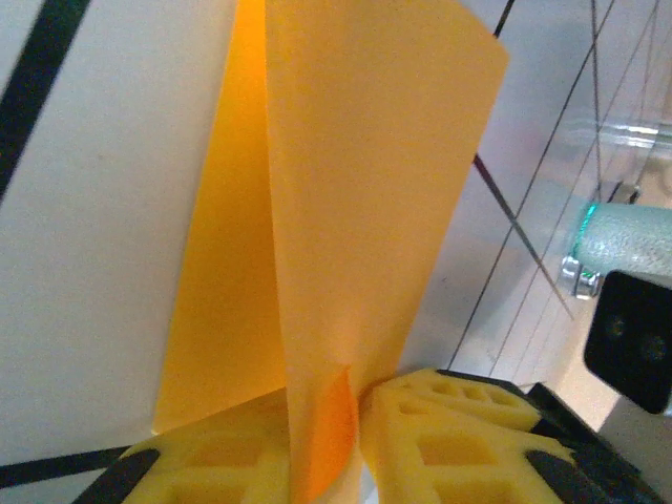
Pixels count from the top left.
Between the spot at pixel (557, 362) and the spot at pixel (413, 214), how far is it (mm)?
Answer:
Around 617 millimetres, point to point.
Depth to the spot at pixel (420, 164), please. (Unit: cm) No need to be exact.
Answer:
Estimated at 11 centimetres.
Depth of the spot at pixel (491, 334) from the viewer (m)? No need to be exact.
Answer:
Its depth is about 0.25 metres.
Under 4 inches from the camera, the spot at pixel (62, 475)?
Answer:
Yes
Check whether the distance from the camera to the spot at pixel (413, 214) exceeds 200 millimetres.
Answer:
No
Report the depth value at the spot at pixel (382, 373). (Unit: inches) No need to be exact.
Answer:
Roughly 6 inches.
